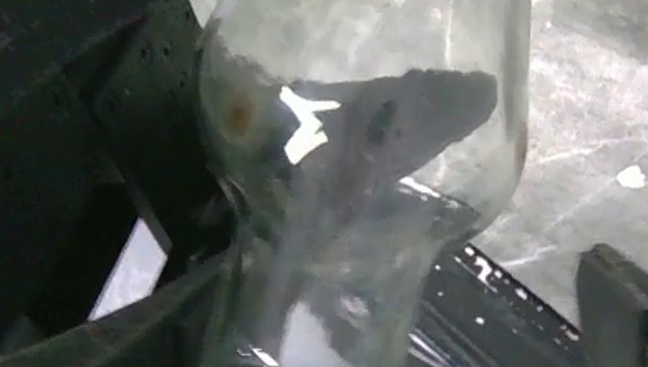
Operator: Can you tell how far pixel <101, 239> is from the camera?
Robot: 16.1 centimetres
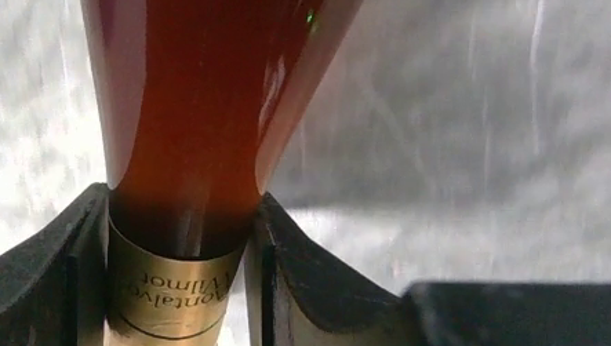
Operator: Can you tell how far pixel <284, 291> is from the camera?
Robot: 8.9 centimetres
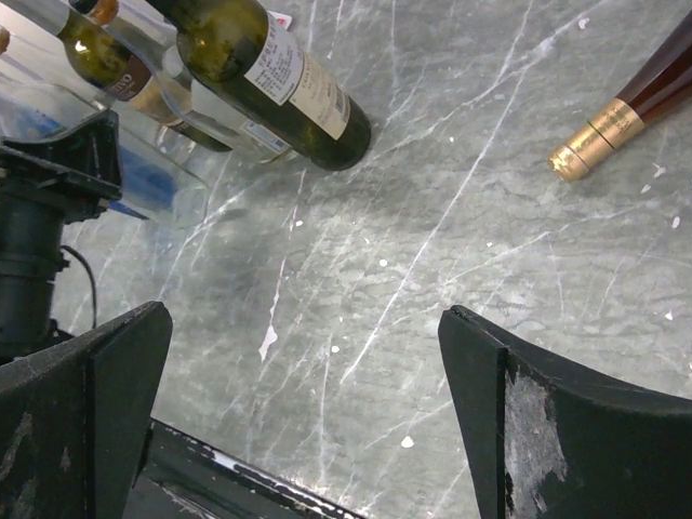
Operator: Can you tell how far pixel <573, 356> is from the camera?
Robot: 35.5 centimetres
